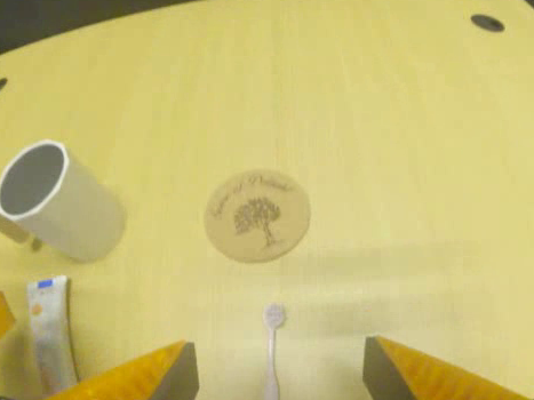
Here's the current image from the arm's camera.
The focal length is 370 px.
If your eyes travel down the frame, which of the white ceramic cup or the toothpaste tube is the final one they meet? The toothpaste tube.
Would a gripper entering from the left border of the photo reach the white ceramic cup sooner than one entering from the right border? Yes.
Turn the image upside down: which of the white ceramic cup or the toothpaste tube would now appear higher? The toothpaste tube.
